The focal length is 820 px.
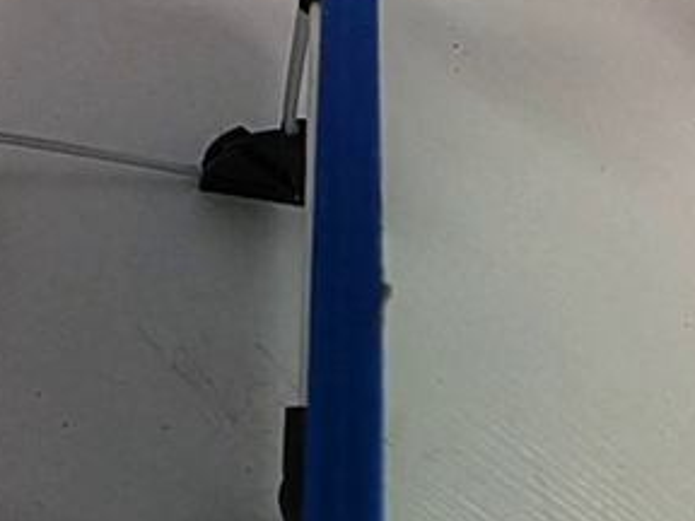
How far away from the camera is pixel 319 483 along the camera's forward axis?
0.195ft

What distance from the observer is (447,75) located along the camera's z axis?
0.408 meters

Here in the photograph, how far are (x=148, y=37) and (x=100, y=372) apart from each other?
0.539 ft

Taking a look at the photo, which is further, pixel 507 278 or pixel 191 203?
pixel 507 278

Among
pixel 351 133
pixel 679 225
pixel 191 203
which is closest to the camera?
pixel 351 133

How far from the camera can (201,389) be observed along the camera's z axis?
0.943ft

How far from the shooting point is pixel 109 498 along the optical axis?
258mm

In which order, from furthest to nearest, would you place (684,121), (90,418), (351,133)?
(684,121) → (90,418) → (351,133)

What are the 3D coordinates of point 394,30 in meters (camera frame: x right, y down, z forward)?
(0.024, -0.119, 0.414)

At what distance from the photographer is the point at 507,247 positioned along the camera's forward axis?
14.34 inches

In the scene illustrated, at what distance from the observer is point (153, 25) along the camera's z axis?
1.203 ft

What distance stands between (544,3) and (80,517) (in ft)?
1.258

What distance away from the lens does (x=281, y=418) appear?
292 mm

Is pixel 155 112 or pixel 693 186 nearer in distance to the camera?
pixel 155 112

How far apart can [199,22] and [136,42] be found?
33mm

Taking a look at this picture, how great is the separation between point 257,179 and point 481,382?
12.1cm

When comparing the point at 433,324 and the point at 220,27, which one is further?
the point at 220,27

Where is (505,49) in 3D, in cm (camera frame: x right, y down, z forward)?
(8.5, -11.6, 43.4)

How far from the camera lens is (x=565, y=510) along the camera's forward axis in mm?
308

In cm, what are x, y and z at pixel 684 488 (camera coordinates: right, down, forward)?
(15.0, 9.8, 33.3)

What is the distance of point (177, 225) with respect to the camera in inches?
12.49

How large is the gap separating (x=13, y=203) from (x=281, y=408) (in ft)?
0.428

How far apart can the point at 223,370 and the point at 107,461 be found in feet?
0.179
